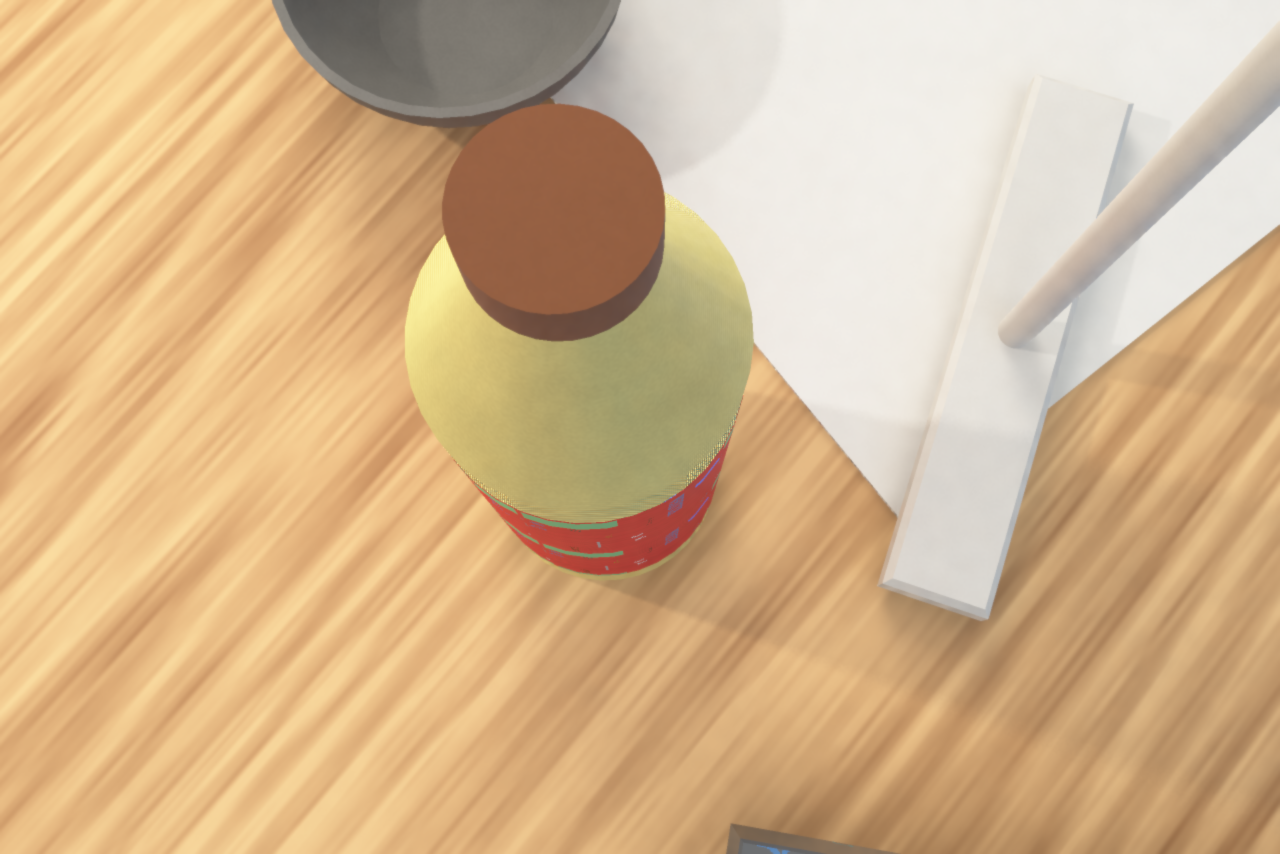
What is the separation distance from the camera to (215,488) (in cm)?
36.6

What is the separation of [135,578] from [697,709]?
16.3 cm

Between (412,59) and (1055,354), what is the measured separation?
21.0cm

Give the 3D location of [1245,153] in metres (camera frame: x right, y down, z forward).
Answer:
(0.183, -0.083, 0.383)

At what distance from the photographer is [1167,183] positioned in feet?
0.808

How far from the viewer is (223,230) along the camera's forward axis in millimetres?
382

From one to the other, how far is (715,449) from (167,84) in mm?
250

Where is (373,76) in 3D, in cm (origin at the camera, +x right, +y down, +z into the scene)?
(-7.9, -10.4, 37.8)

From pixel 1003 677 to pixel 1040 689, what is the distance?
0.011 meters

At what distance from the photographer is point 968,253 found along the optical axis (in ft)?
1.237

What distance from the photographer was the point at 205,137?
0.389 meters

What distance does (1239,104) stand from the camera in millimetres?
215

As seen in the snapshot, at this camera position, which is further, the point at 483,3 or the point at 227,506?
the point at 483,3

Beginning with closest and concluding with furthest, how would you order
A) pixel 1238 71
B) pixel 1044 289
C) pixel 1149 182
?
pixel 1238 71 → pixel 1149 182 → pixel 1044 289

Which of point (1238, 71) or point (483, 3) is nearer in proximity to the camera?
point (1238, 71)

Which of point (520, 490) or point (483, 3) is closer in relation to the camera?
point (520, 490)

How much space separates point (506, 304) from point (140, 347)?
9.66 inches

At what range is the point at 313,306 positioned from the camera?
377 millimetres

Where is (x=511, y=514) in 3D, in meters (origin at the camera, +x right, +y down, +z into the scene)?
(-0.026, 0.018, 0.260)

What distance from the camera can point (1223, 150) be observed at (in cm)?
22.9

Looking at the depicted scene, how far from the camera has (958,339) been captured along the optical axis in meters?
0.361

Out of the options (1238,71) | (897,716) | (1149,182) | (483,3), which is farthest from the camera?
(483,3)

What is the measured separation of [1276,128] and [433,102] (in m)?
0.255
